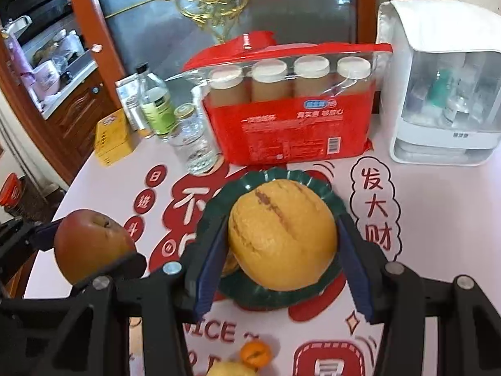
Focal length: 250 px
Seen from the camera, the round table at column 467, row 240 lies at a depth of 32.2 cm.
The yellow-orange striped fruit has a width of 4.6 cm.
